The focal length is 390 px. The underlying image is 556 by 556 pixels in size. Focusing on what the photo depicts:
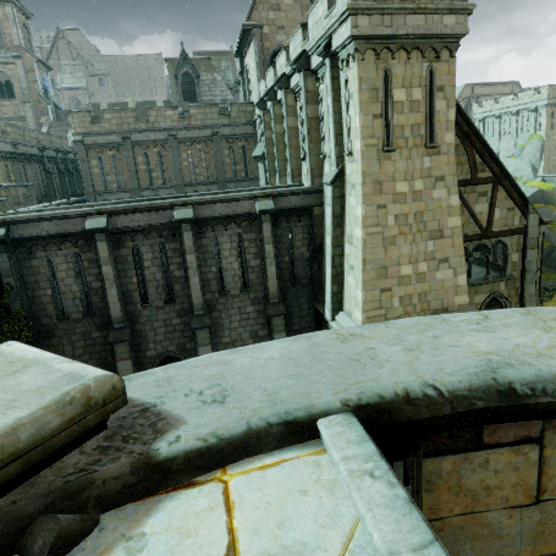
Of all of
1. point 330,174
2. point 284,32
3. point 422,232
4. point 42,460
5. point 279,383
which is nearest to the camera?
point 42,460

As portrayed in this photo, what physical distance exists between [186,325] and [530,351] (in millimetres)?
16193

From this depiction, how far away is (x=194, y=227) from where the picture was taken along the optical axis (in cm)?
1630

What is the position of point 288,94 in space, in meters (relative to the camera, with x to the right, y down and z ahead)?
(0.57, -9.09, 18.94)

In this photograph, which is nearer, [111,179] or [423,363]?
[423,363]

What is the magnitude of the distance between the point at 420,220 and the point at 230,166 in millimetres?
20709

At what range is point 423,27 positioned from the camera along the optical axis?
38.2ft

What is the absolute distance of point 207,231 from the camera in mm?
16460

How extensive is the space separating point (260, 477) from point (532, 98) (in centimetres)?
6213

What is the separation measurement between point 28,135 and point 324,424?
125 feet

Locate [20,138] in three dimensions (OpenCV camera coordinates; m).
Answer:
(-19.42, -10.60, 30.06)

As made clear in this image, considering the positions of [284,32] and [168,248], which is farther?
[284,32]

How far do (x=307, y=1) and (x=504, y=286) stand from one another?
22992 millimetres

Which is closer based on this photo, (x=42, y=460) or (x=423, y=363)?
(x=42, y=460)

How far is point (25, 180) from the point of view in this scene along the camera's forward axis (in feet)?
100

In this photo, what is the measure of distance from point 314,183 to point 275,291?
4.97m

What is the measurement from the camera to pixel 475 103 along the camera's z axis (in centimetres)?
5819

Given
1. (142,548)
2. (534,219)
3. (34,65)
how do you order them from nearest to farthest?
(142,548) → (534,219) → (34,65)

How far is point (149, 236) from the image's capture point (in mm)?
16060

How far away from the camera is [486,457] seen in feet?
6.88

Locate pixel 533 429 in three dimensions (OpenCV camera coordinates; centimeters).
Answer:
(137, 81, 207)

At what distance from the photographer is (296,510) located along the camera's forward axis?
143cm

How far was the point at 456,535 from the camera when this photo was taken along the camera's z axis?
223 centimetres
